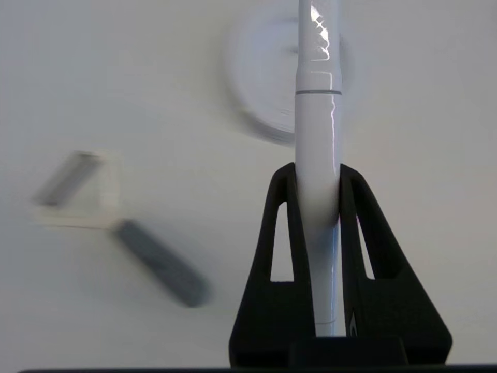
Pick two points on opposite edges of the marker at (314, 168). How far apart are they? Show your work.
Physical span ≈ 1.5 cm
Opposite edges: (295, 168), (339, 168)
Apparent span = 339 − 295 = 44 px
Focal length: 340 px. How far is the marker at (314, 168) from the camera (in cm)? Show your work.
Depth = focal length × physical span ÷ apparent span = 340 × 1.5 ÷ 44 = 11.6 cm
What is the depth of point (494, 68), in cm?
31.0
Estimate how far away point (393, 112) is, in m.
0.294
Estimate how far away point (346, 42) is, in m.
0.295
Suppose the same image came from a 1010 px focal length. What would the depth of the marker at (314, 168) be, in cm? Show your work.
Depth = focal length × physical span ÷ apparent span = 1010 × 1.5 ÷ 44 = 34.4 cm
